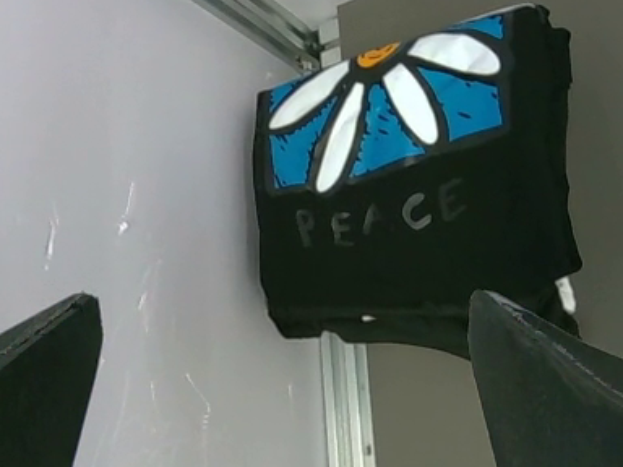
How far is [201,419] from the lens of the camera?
0.452 m

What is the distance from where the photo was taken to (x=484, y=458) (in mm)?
461

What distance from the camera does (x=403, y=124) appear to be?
1.473 feet

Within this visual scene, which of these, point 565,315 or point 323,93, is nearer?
point 565,315

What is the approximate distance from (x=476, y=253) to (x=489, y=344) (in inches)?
11.84

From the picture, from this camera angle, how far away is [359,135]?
1.535 feet

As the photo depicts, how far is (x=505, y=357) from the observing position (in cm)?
12.5

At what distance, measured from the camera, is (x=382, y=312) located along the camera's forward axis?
0.476m

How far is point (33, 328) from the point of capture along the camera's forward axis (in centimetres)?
11.6

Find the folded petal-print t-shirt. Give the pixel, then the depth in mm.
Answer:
(414,193), 446 mm

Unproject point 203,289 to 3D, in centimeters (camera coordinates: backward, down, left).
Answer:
(-47.3, 4.2, 8.1)

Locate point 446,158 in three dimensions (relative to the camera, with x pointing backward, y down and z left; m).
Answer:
(-0.432, -0.051, -0.091)

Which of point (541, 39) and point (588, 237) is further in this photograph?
point (588, 237)

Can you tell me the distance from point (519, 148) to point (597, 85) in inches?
4.16

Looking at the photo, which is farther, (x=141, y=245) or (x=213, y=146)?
(x=213, y=146)

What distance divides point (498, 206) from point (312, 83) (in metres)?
0.180

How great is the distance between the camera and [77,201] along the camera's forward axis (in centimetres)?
38.4

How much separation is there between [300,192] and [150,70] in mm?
144
